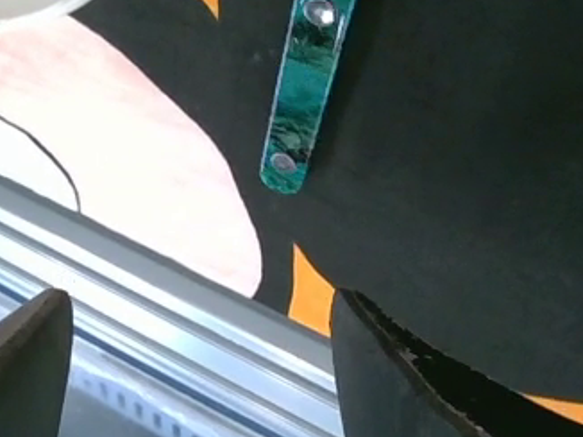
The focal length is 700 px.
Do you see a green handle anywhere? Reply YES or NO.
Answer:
YES.
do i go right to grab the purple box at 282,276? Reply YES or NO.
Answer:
Purple box not found.
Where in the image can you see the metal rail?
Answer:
6,251
